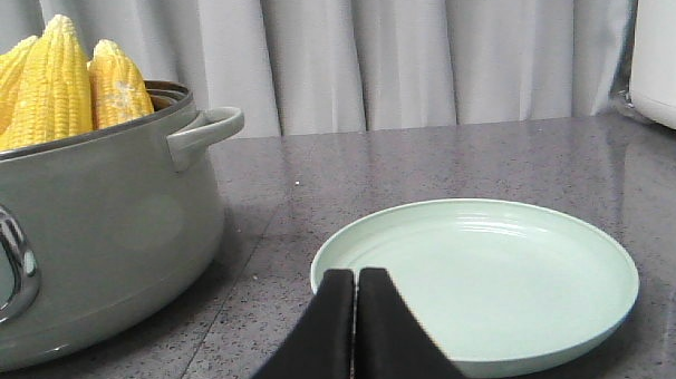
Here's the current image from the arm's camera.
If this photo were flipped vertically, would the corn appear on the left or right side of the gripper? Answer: left
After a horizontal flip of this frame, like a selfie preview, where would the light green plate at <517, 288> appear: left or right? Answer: left
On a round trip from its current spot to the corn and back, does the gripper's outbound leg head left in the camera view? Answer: yes
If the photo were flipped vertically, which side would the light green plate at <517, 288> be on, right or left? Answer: right
